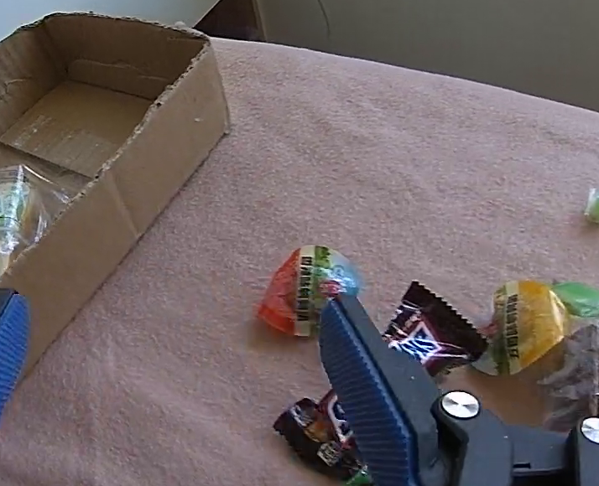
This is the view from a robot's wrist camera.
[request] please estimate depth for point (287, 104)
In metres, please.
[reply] 0.315
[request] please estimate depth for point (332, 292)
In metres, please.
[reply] 0.223
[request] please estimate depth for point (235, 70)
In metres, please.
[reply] 0.342
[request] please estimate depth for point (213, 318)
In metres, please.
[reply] 0.237
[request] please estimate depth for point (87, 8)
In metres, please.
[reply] 0.447
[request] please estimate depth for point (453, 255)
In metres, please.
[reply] 0.247
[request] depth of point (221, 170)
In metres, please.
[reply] 0.290
